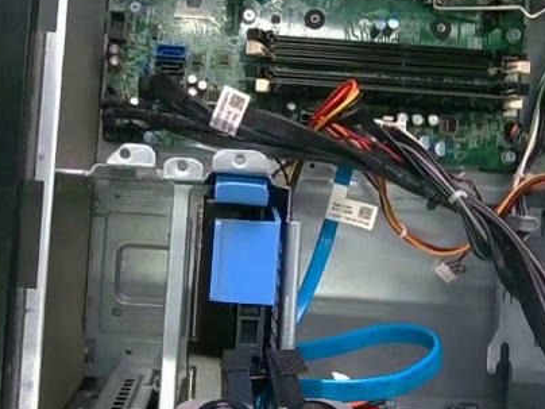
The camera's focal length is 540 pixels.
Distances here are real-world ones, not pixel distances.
Distance between the spot at pixel (238, 211) and the spot at pixel (118, 83) please
Roughly is fine. Say it as you would aloud.
One hundred sixty-eight millimetres
Estimate the camera's range to the spot at pixel (251, 312). Roughly is fine. Say it as you would aloud.
One hundred seventy-eight millimetres
Where along the depth axis is the spot at pixel (337, 34), counting from the camera? Roughly is fine. Say it as you would aloud.
Three hundred sixteen millimetres
Need the closer of the spot at pixel (107, 406) and the spot at pixel (238, 211) to the camera.
The spot at pixel (238, 211)
Measure the spot at pixel (337, 34) to the spot at pixel (251, 312), straight line. Roughly is fine. Say it as you would aloud.
One hundred ninety-nine millimetres
Tell me the distance from the viewpoint to the spot at pixel (327, 95). Roughly is fine. Say it as you would aloud.
Three hundred one millimetres
